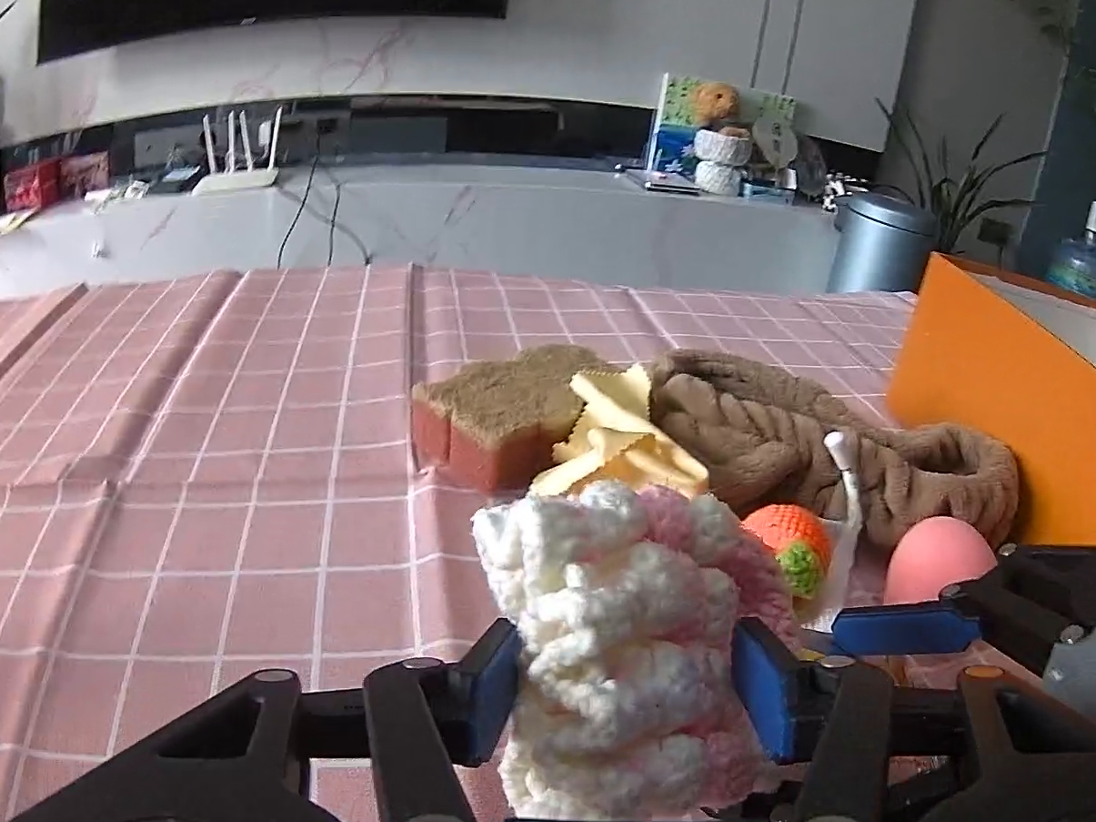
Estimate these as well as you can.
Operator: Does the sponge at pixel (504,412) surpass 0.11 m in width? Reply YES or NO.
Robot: NO.
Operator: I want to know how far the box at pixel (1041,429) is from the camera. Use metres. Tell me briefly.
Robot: The box at pixel (1041,429) sits 0.303 m from the camera.
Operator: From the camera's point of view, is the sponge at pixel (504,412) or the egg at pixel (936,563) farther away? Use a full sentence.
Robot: Depth comparison of the egg at pixel (936,563) and the sponge at pixel (504,412): the farther is the sponge.
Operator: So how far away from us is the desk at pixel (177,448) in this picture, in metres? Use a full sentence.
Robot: The range from the camera to the desk at pixel (177,448) is 0.305 m.
